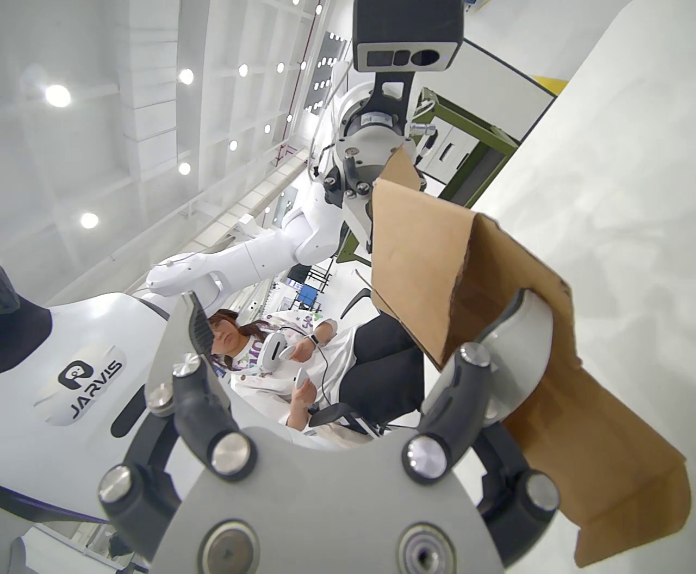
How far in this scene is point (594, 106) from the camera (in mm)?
312

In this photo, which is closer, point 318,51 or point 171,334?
point 171,334

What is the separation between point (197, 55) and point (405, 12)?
5455 mm

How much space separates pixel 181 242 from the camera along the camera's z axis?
5.126 metres

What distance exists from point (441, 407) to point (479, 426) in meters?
0.010

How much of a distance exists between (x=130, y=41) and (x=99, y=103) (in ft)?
3.041

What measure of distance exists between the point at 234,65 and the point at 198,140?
1.472 meters

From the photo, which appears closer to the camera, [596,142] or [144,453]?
[144,453]

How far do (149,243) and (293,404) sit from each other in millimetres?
4979

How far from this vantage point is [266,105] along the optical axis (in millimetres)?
5587

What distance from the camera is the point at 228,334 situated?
0.991 m

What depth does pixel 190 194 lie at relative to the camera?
4.969 m

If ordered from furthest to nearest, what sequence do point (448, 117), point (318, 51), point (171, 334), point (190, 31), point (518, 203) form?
1. point (318, 51)
2. point (190, 31)
3. point (448, 117)
4. point (518, 203)
5. point (171, 334)

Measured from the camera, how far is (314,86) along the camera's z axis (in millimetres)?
5894

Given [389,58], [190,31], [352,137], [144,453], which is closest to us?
[144,453]

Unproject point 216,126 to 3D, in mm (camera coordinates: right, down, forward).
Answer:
(-2378, -2649, 4731)

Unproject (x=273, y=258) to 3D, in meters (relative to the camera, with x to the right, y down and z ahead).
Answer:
(-0.139, -0.023, 0.512)

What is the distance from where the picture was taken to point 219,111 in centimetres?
464.6

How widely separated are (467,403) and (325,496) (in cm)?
4.2

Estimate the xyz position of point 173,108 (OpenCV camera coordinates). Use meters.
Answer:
(-2.801, -2.633, 4.089)

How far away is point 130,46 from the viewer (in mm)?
3156

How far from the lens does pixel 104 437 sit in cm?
27.0

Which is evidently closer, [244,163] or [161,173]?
[161,173]
